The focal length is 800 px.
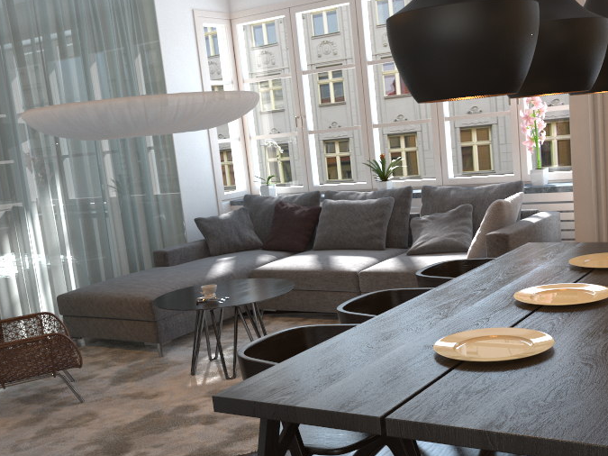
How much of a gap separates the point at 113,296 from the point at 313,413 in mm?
3742

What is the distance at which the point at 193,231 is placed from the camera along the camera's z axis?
721cm

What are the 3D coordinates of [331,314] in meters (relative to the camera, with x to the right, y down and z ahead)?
(0.20, 0.65, 5.96)

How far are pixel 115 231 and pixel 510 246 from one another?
324 cm

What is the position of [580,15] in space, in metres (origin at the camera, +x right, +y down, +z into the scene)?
(0.89, -0.68, 2.55)

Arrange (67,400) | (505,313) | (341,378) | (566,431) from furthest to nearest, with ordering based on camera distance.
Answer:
1. (67,400)
2. (505,313)
3. (341,378)
4. (566,431)

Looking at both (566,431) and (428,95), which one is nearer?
(566,431)

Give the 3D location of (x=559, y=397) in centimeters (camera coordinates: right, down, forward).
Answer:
(61, 41, 185)

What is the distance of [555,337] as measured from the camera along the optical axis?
2.36 metres

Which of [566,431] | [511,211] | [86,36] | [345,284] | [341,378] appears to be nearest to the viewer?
[566,431]

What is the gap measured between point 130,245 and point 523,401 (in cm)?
514

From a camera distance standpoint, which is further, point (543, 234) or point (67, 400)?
point (543, 234)

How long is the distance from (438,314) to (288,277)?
304 cm

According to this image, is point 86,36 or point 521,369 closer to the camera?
point 521,369

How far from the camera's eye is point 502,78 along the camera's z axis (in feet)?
6.73

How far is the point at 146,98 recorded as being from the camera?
14.8 feet

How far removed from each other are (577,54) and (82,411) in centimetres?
314

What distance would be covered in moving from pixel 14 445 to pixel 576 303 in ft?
9.09

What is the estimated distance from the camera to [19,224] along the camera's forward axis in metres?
5.81

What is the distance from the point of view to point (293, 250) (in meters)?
6.49

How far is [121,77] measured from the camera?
21.6ft

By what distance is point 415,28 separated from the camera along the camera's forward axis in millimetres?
2044

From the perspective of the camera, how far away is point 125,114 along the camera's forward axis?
15.0ft
